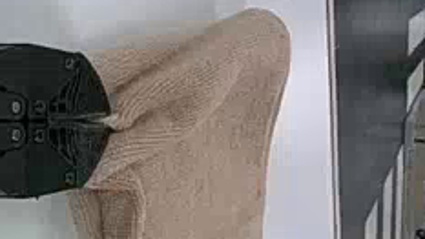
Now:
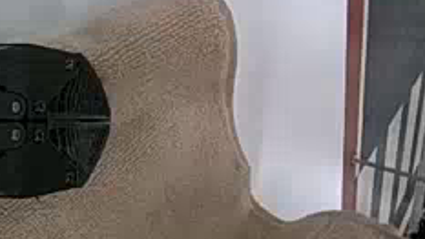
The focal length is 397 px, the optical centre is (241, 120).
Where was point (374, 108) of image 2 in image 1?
[350, 204]
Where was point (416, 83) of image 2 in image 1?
[387, 179]
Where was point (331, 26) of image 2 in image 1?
[318, 107]
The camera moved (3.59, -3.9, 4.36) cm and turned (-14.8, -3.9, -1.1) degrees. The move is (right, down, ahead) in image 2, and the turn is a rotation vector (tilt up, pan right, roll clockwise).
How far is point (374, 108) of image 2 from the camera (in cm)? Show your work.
In image 1: (350, 204)
Lens distortion: small
Corrected for the turn = (350, 204) rotated by (14.8, 3.9, 1.1) degrees = (376, 103)
Shift in y = 103 - 108 = -5 px, too small to triangulate
Estimated depth ≈ 390.0 cm
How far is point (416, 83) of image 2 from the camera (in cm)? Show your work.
In image 1: (387, 179)
Lens distortion: small
Corrected for the turn = (387, 179) rotated by (14.8, 3.9, 1.1) degrees = (417, 79)
Shift in y = 79 - 83 = -4 px, too small to triangulate
Estimated depth ≈ 524.0 cm
